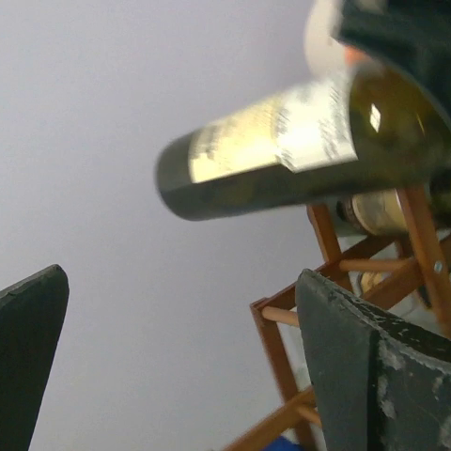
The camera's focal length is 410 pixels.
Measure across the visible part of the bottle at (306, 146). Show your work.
True span ~ 6.9 cm
Opposite edges: (296, 86), (316, 200)
Span in pixels = sqrt((316 - 296)**2 + (200 - 86)**2) = 116 px
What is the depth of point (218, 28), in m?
0.621
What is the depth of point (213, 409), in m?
0.646
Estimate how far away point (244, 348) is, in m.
0.656
